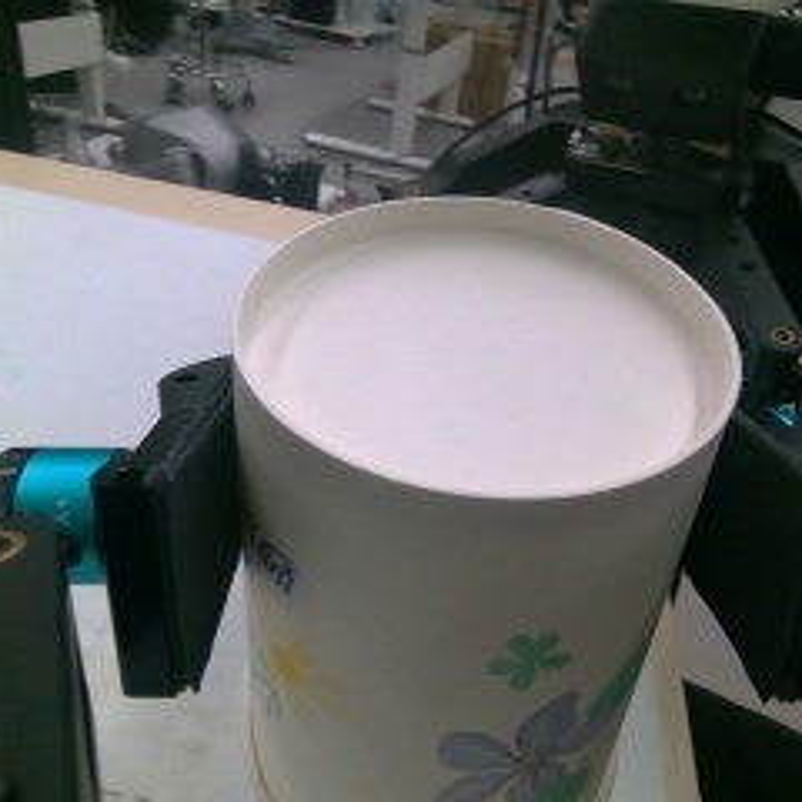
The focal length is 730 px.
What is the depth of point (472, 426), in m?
0.079
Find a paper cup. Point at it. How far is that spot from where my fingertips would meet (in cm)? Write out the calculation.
Where the fingertips would meet: pixel (455, 440), depth ≈ 11.2 cm
Paper cup: pixel (489, 372), depth ≈ 8.4 cm
Ahead = object depth - fingertip depth = 8.4 - 11.2 = -2.8 cm
Right of the fingertips ≈ 0.1 cm
Down from the fingertips ≈ -1.0 cm
Straight-line distance = sqrt(ahead^2 + right^2 + down^2) = sqrt((-2.8)^2 + 0.1^2 + (-1.0)^2) = 3.0 cm
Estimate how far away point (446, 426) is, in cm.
7.8
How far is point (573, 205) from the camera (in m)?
0.202
